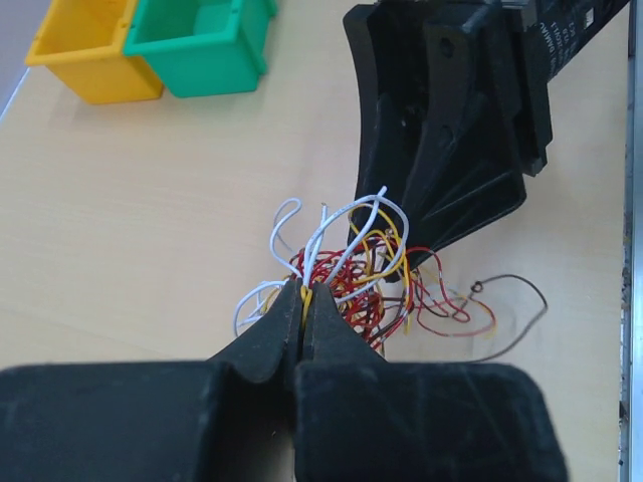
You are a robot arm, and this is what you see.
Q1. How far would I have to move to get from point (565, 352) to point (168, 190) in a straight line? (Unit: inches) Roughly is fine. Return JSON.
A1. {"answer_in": 15}

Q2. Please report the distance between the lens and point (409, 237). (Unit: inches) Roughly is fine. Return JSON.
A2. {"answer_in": 8}

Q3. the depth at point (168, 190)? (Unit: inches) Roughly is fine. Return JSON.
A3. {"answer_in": 16}

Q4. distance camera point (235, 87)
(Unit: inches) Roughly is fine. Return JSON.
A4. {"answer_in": 17}

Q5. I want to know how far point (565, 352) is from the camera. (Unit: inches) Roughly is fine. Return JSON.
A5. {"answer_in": 11}

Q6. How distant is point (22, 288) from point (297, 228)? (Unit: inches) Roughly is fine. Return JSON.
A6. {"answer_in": 12}

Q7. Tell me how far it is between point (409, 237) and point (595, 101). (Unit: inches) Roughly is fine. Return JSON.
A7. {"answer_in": 11}

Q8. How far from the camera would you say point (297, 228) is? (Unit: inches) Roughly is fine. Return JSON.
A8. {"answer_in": 14}

